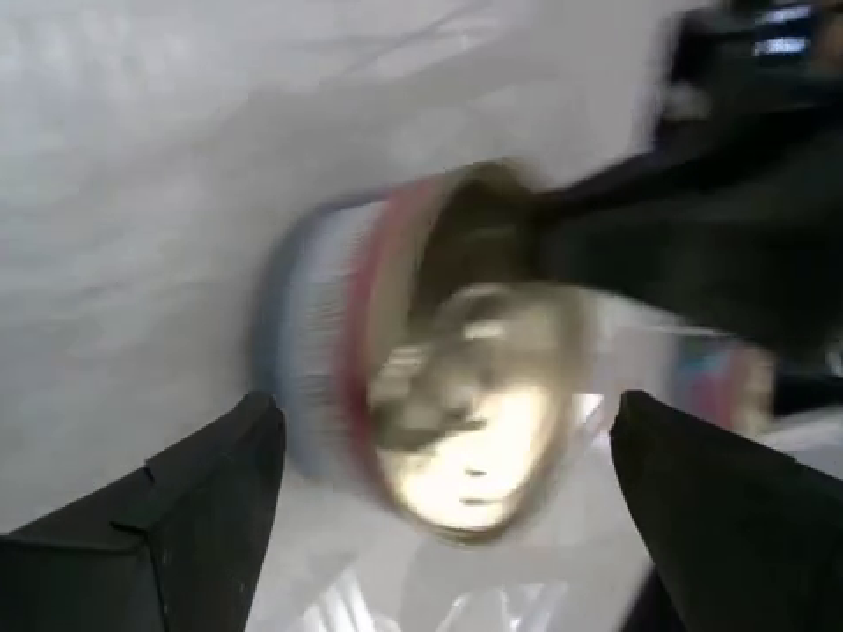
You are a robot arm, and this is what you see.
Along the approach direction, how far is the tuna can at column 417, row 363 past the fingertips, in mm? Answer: The fingertips would come level with the tuna can at column 417, row 363 after a forward move of 7 millimeters.
